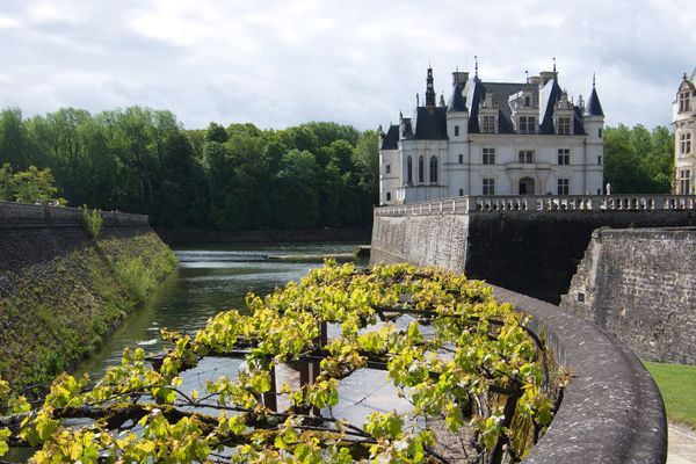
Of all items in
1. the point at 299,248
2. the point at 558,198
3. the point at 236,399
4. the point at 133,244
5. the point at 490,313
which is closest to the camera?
the point at 236,399

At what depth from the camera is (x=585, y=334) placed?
616 cm

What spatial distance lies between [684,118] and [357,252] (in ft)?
94.1

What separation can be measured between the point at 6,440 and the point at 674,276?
641 inches

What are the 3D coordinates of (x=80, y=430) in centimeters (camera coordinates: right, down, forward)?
(-161, 119, 423)

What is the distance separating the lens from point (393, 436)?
428 cm

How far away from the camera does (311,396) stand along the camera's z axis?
5098 mm

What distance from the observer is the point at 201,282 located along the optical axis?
133ft

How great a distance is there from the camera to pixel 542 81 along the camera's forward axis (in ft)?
187

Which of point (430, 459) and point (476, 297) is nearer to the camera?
point (430, 459)

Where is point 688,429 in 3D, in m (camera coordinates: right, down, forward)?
(4.54, 2.64, 9.40)

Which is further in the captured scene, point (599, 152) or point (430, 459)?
point (599, 152)

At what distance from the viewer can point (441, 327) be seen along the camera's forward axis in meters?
8.38

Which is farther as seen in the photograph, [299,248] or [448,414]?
[299,248]

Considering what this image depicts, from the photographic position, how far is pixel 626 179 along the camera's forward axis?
257ft

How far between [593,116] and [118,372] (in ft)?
172

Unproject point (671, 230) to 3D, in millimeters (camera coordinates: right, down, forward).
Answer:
(8452, -46, 18422)

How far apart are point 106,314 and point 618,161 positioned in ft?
222

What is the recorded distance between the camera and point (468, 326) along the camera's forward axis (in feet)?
27.4

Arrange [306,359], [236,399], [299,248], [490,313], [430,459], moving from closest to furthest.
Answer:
[430,459] < [236,399] < [306,359] < [490,313] < [299,248]

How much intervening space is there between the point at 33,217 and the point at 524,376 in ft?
81.0

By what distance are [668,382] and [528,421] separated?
7910 millimetres

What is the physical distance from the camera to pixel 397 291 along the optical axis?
11.6m
